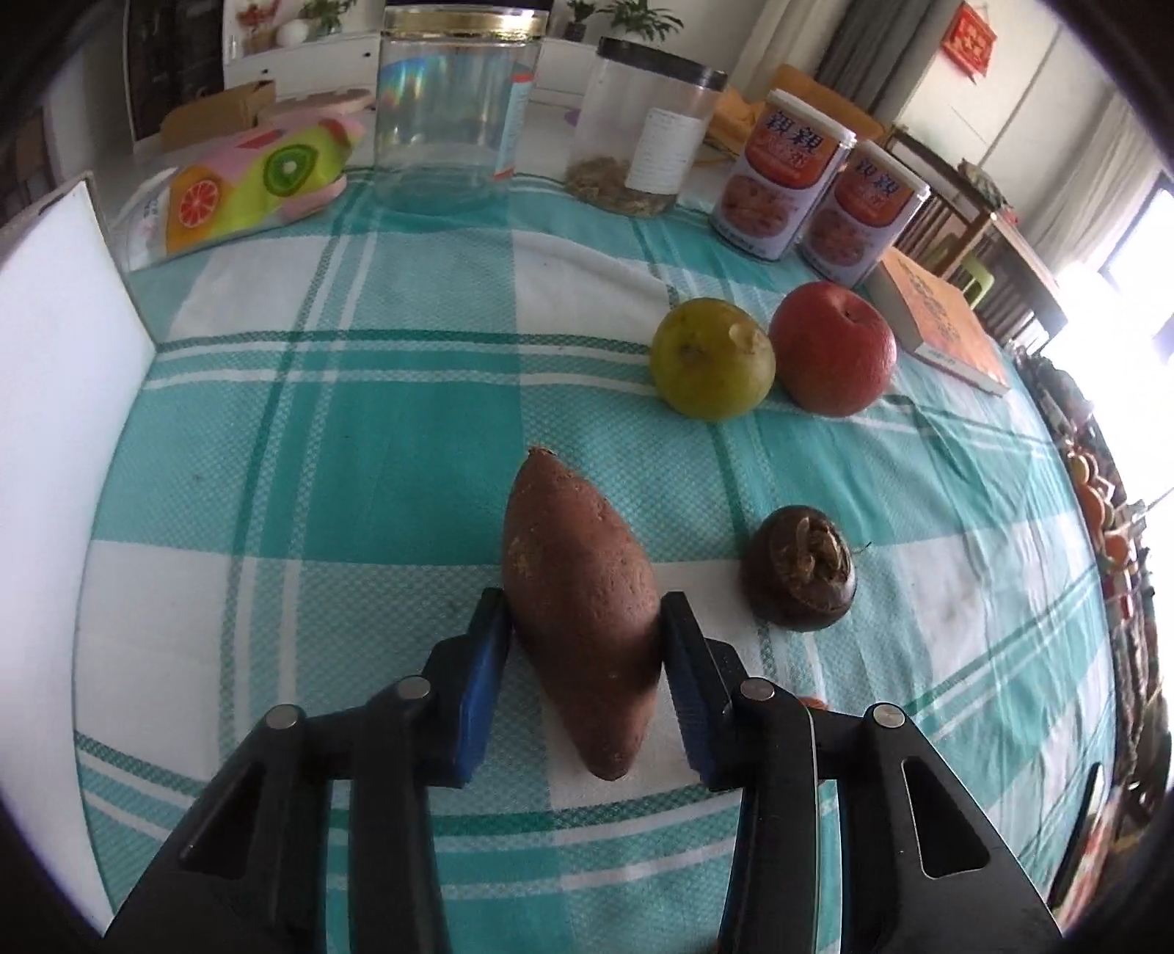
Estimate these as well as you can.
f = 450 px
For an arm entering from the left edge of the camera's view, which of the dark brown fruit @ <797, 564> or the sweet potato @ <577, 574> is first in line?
the sweet potato
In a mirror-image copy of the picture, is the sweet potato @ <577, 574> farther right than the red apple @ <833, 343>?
yes
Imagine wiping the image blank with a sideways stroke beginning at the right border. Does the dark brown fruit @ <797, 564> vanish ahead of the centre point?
yes
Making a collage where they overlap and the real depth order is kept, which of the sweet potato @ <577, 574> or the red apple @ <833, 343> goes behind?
the red apple
